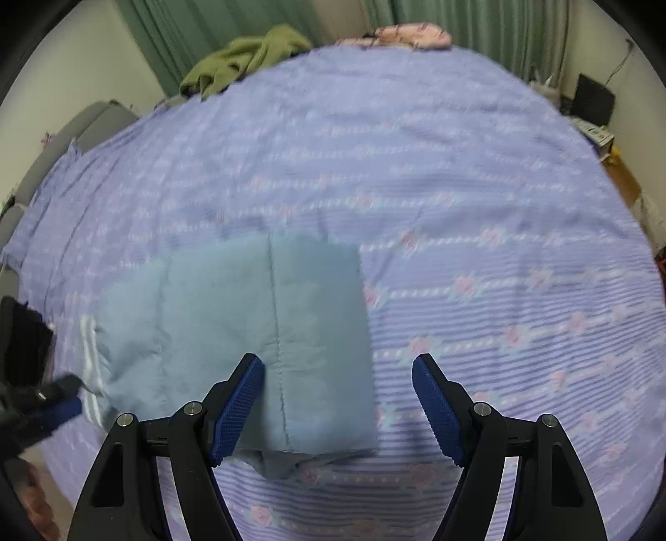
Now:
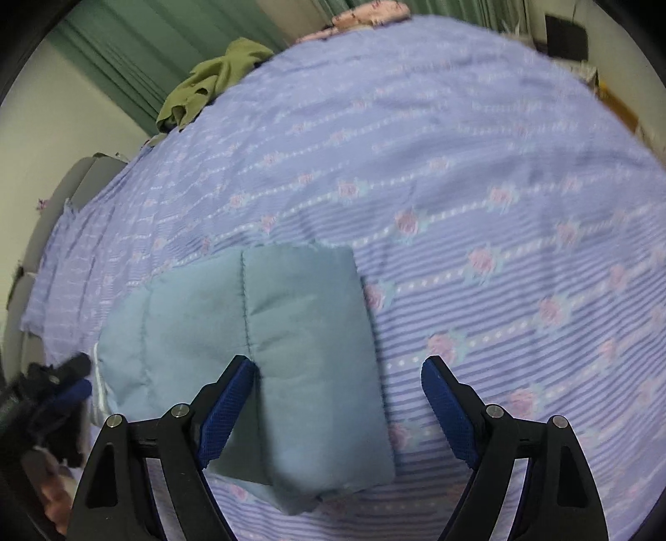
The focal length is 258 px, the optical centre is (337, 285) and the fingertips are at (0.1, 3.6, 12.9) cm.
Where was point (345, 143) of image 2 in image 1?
[368, 158]
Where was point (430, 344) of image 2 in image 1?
[412, 343]
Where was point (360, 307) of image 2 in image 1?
[359, 302]
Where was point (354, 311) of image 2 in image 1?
[353, 305]
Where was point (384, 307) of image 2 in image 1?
[378, 306]
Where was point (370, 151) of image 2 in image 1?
[389, 171]
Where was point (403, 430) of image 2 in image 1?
[380, 412]
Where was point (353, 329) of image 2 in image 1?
[351, 319]
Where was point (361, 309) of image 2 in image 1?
[359, 304]
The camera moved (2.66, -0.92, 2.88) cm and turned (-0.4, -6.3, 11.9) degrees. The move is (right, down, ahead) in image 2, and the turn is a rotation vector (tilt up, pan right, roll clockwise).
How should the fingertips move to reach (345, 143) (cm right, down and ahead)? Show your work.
Same point in image 1: (368, 158)
Lens distortion: large, but it has little effect on this depth
With the camera's turn undone = (368, 158) rotated by (0.4, 6.3, -11.9) degrees = (369, 147)
Disparity in x = 369 − 345 = 24 px
Pixels from centre = 369 − 337 = 32 px
Depth = (focal length × move right − pixels from centre × move ahead) / disparity = (258 × 2.66 − 32 × 2.88) / 24 = (686.28 − 92.16) / 24 = 594.12 / 24 = 24.8 cm
Right of the camera ≈ 0.9 cm
Down from the camera ≈ -15.4 cm
From the fingertips = (right, down, depth) − fingertips = (0.9, -15.4, 24.8) − (0.1, 3.6, 12.9) = (0.8, -19.0, 11.9) cm
Would closing now pinch that exact spot? no
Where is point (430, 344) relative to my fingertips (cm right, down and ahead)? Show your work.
Same point in image 1: (412, 343)
Lens distortion: small
With the camera's turn undone = (412, 343) rotated by (0.4, 6.3, -11.9) degrees = (454, 323)
Disparity in x = 454 − 430 = 24 px
Pixels from centre = 454 − 337 = 117 px
Depth = (focal length × move right − pixels from centre × move ahead) / disparity = (258 × 2.66 − 117 × 2.88) / 24 = (686.28 − 336.96) / 24 = 349.32 / 24 = 14.6 cm
Right of the camera ≈ 5.6 cm
Down from the camera ≈ 3.5 cm
From the fingertips = (right, down, depth) − fingertips = (5.6, 3.5, 14.6) − (0.1, 3.6, 12.9) = (5.5, -0.1, 1.7) cm
Would closing now pinch that exact spot? no
